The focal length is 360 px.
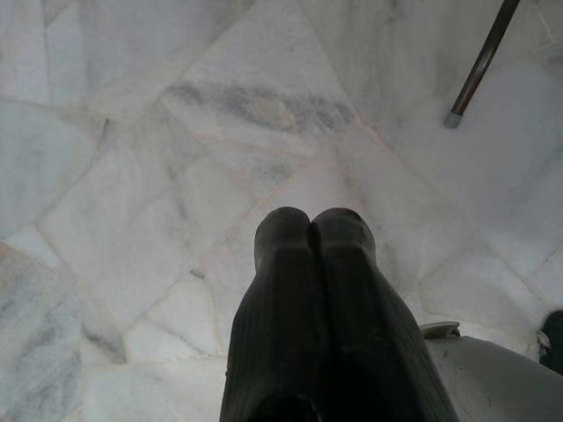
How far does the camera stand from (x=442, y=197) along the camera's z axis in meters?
0.61

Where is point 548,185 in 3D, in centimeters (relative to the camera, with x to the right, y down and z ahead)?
(44.1, -4.4, 58.7)

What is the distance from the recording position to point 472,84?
55.6 centimetres

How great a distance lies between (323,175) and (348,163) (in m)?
0.05

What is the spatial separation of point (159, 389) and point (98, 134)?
0.53 m

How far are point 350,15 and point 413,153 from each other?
292mm

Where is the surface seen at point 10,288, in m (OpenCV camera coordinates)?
(-0.579, 0.165, 0.751)

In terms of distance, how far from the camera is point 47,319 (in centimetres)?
73.1

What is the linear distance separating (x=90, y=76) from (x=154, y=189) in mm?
304

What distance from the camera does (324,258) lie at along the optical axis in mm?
71

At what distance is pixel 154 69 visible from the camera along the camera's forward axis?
733mm

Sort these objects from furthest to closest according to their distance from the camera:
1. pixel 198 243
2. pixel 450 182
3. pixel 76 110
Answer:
pixel 76 110, pixel 198 243, pixel 450 182

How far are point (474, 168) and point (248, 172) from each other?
40.1 cm

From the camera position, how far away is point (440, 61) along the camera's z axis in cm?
63.3

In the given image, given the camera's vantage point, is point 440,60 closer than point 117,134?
Yes

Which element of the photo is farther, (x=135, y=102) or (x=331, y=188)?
(x=135, y=102)

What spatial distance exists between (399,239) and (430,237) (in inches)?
2.03

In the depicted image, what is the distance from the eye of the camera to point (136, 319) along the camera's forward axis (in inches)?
27.39

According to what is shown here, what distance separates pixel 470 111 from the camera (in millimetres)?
617

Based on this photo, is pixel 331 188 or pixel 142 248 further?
pixel 142 248

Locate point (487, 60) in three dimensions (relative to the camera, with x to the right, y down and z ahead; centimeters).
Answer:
(31.0, -22.9, 53.5)

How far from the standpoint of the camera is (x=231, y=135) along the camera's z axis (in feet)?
2.26

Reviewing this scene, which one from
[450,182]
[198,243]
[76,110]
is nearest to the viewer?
[450,182]
